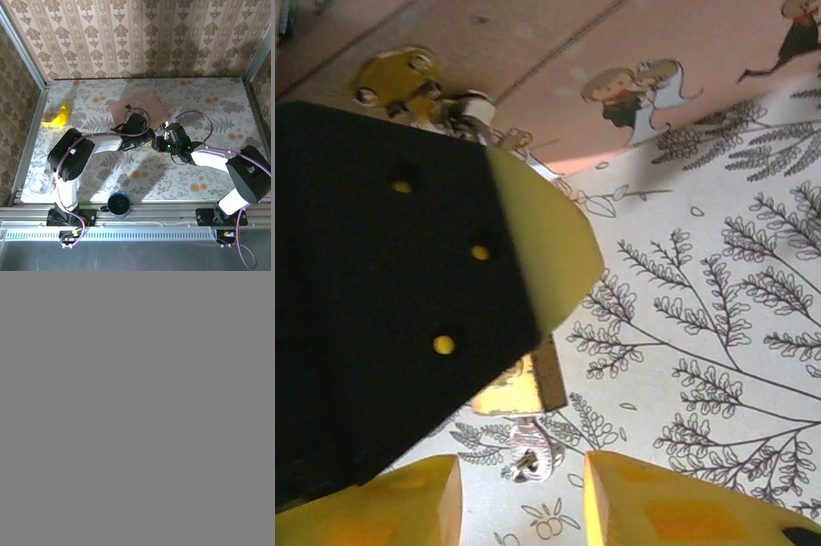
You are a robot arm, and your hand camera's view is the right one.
Prompt: The pink box at <525, 34>: how far above or below the gripper axis, as the wrist camera sees it (mm)? A rough figure will do. Return JSON. Use signs: + is up.
Response: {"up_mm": 76}

Prompt: Measured only along the gripper's pointing direction, how far away from the fingertips is the pink box at <525, 34> (mm)? A rough figure will do. Return JSON.
Response: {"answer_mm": 50}

